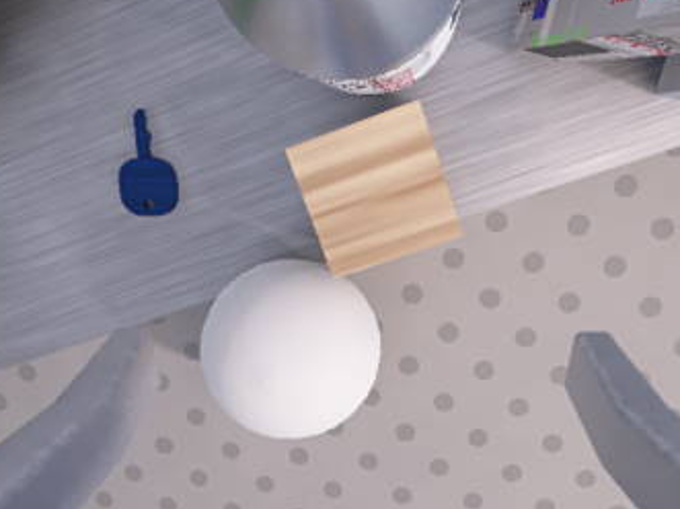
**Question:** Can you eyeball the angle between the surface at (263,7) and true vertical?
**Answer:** 36 degrees.

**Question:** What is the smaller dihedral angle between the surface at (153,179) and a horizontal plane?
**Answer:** 0 degrees.

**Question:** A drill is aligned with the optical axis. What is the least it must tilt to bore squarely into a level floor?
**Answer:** 14 degrees.

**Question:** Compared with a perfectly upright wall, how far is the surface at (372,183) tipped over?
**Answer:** 90 degrees.

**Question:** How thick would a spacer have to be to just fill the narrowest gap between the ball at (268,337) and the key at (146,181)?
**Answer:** 1.8 inches.

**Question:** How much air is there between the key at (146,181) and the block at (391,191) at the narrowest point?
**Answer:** 2.3 inches.

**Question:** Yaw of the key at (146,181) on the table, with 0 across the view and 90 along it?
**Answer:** 89 degrees.

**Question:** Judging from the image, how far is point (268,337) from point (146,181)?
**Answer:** 3.9 inches.

